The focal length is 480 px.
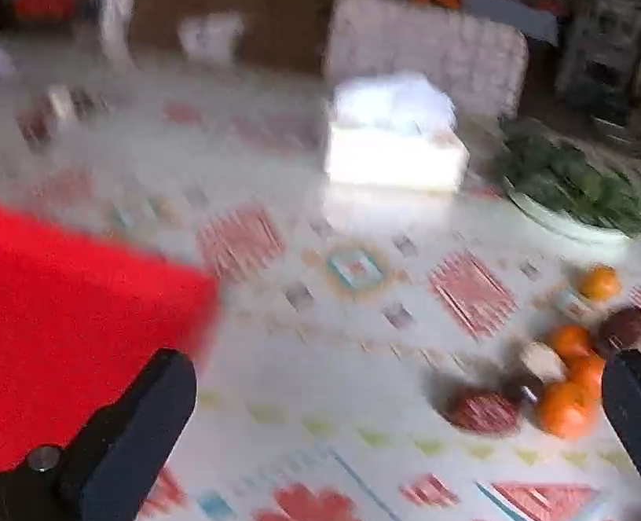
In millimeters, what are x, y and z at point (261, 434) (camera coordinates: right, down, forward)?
(-34, 96, 255)

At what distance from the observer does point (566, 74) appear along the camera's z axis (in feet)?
10.929

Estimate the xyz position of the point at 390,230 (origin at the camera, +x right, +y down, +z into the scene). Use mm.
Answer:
(62, -27, 429)

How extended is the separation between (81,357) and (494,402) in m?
0.250

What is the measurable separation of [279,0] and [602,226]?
727 mm

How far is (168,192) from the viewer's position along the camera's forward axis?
1.434ft

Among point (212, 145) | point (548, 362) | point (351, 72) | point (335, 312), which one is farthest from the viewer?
point (351, 72)

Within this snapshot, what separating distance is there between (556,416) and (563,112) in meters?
3.580

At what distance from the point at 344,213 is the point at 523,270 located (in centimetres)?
17.1

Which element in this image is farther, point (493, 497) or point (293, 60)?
point (293, 60)

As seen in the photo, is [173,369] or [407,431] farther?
[407,431]

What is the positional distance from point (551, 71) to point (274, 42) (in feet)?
11.070

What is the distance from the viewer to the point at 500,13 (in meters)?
2.429

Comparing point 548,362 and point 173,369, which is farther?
point 548,362

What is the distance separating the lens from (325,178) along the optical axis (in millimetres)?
494

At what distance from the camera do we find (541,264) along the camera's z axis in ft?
1.347

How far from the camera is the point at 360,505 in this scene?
225mm

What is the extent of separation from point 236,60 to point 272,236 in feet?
2.034

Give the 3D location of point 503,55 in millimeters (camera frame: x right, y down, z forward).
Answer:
(363, -415, 865)

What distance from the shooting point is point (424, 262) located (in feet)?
1.304

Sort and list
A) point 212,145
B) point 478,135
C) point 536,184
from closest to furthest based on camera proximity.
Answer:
point 536,184 → point 212,145 → point 478,135

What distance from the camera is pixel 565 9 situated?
91.26 inches

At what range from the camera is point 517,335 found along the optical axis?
13.17 inches
